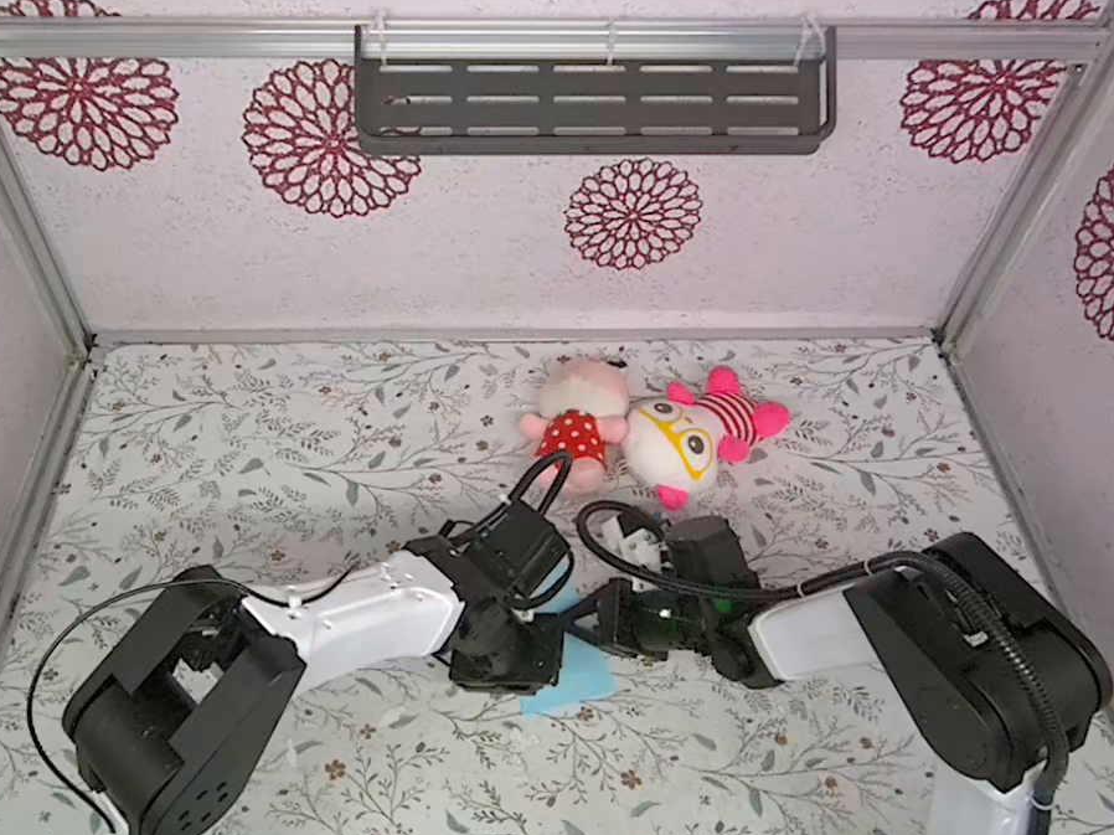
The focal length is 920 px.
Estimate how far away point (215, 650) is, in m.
0.537
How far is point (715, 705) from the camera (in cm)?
91.8
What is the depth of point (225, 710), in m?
0.484
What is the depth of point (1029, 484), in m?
1.145
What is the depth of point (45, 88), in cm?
100.5
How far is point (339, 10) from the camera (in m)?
0.941
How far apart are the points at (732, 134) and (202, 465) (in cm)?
70.6
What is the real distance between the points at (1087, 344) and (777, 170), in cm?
39.2
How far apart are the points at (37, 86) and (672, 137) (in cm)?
68.4
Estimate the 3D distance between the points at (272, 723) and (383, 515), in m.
0.557
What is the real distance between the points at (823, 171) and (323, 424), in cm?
67.6
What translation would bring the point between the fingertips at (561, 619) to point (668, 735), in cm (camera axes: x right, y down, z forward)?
9.7, 9.7, -7.4
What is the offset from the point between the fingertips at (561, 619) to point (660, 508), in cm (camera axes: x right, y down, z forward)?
11.7, -11.2, 6.5
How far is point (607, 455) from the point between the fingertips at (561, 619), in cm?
20.2
